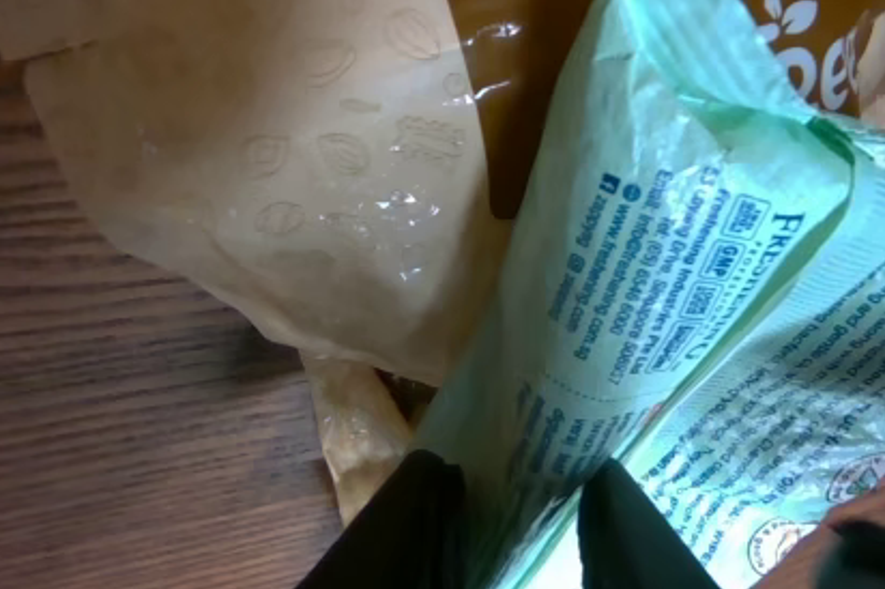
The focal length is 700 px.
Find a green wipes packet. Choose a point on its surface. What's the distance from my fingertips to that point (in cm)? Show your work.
Where the fingertips would meet: at (506, 489), depth ≈ 9.5 cm
Green wipes packet: at (772, 265), depth ≈ 7.4 cm
Forward = object depth - fingertip depth = 7.4 - 9.5 = -2.1 cm
Right of the fingertips ≈ 2.9 cm
Down from the fingertips ≈ -3.1 cm
Distance = sqrt(forward^2 + right^2 + down^2) = sqrt((-2.1)^2 + 2.9^2 + (-3.1)^2) = 4.7 cm
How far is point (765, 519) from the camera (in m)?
0.10
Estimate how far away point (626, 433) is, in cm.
8.2
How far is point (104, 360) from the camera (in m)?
0.12
